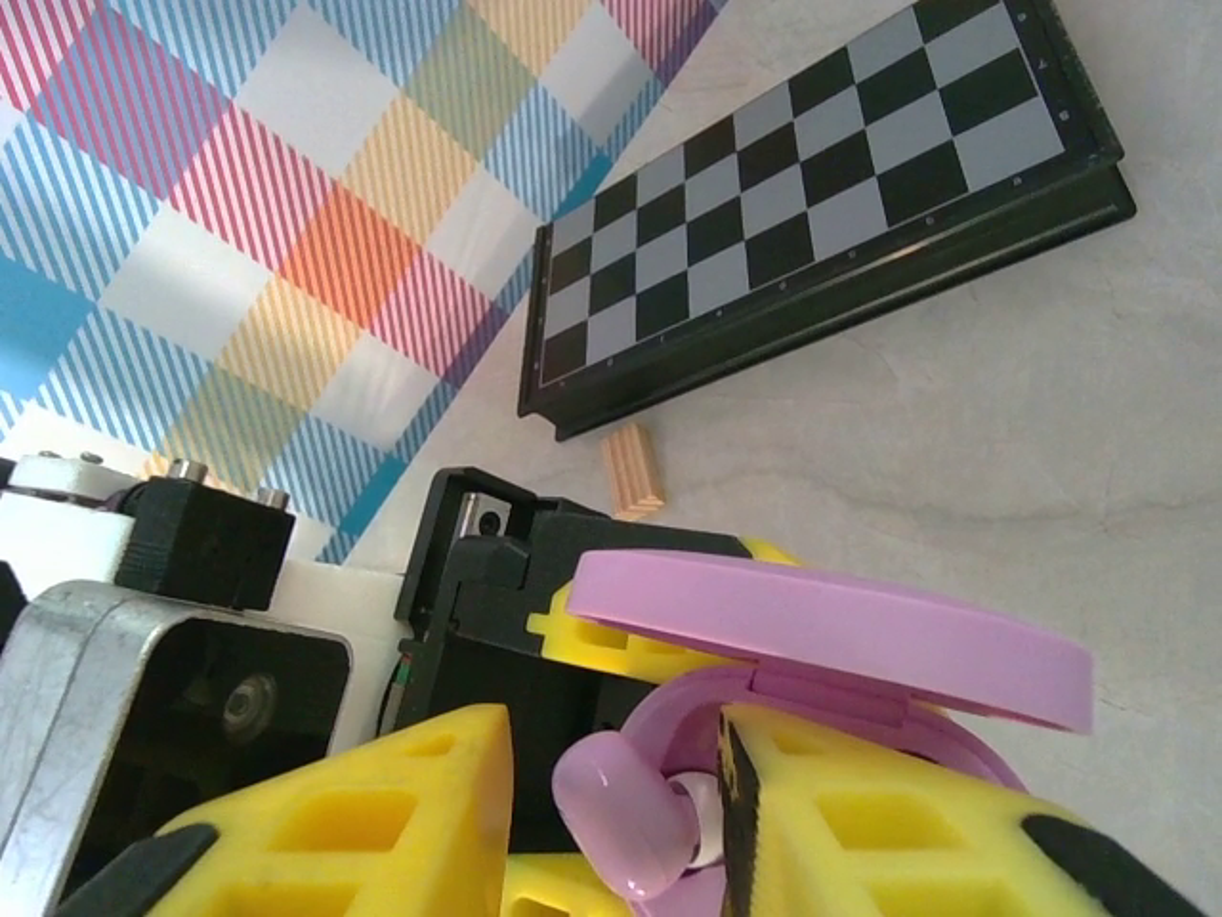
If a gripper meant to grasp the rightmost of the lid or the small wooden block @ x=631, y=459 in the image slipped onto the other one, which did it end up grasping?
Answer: the small wooden block
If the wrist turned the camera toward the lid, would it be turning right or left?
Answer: right
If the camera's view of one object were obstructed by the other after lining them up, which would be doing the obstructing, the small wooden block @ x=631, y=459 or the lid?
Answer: the lid
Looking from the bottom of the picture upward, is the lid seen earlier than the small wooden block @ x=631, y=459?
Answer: yes
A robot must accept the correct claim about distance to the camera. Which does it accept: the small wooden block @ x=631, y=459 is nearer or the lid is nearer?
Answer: the lid is nearer
